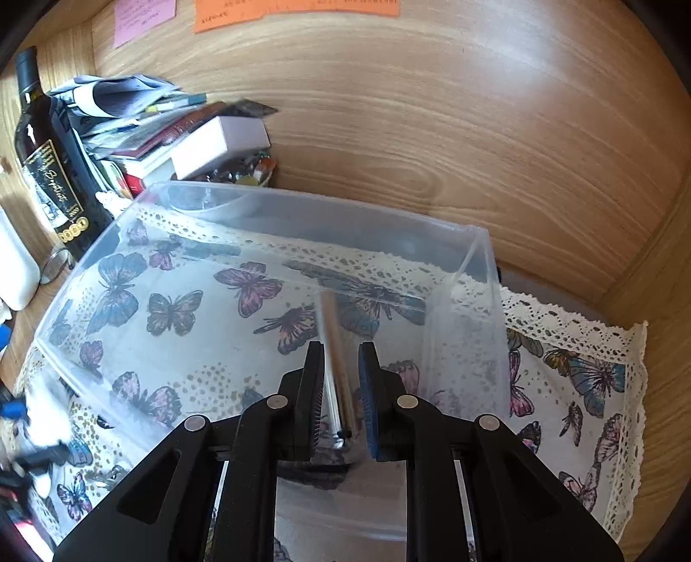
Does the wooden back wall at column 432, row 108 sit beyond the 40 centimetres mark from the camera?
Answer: No
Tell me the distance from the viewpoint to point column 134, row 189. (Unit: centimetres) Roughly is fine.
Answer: 20 centimetres
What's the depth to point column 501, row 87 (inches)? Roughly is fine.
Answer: 5 inches
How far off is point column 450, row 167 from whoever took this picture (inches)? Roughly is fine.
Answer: 8 inches
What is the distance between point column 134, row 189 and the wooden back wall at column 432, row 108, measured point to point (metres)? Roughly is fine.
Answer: 0.29 metres
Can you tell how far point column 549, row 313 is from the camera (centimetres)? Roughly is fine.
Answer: 18 centimetres
